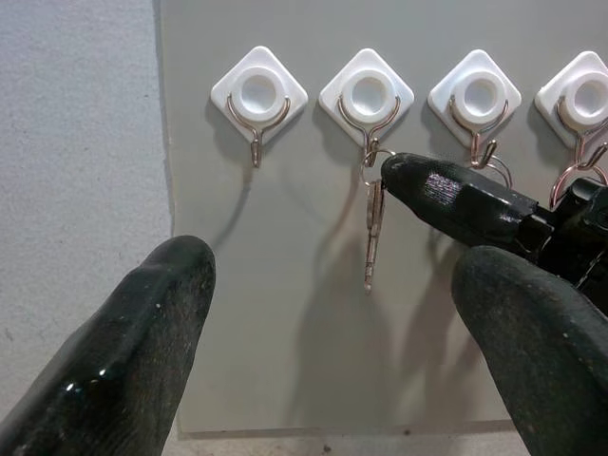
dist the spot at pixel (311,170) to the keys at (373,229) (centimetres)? about 5.0cm
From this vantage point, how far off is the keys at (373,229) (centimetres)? about 22.4cm
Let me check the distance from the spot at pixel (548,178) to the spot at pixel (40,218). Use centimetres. about 29.3cm
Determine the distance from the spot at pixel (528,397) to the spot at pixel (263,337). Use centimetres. about 17.7cm
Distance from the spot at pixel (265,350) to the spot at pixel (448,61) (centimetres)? about 19.7cm
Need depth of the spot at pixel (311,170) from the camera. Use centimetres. about 21.8cm
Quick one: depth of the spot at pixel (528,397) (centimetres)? about 7.1cm
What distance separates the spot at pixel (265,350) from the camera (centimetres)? about 23.2cm
